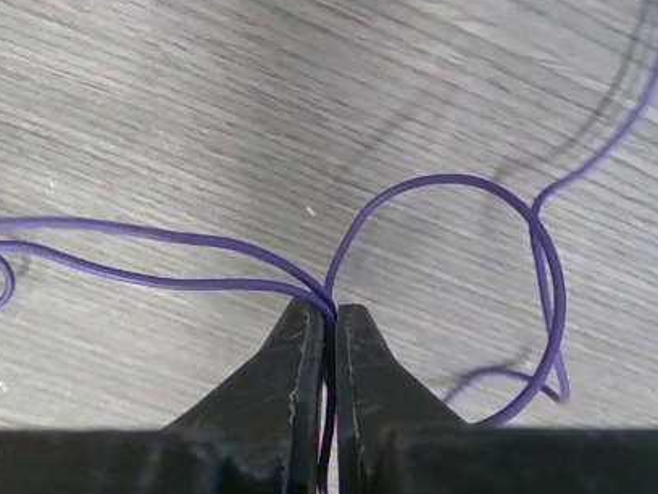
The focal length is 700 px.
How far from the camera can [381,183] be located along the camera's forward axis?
156 millimetres

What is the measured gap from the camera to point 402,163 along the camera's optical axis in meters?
0.154

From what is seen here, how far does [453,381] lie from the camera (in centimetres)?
18.0

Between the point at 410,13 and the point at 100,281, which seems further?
the point at 100,281

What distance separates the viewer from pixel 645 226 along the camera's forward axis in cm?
16.2

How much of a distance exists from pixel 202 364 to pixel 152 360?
0.040 ft

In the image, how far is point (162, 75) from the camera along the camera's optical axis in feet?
0.471

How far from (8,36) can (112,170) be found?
33 millimetres

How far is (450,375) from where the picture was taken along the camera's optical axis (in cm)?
17.9

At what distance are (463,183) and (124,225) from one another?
0.076 metres

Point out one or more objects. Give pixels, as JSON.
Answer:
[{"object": "purple strand", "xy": [123, 241]}]

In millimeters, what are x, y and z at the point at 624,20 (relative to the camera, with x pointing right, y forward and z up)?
(61, 141, 47)

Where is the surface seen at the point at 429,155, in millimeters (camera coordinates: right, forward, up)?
(22, 153, 20)

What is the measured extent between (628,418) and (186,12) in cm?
15.2

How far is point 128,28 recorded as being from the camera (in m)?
0.139

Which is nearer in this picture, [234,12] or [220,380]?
[234,12]

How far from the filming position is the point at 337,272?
165 millimetres

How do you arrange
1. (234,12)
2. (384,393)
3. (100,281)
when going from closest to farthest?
(384,393) < (234,12) < (100,281)
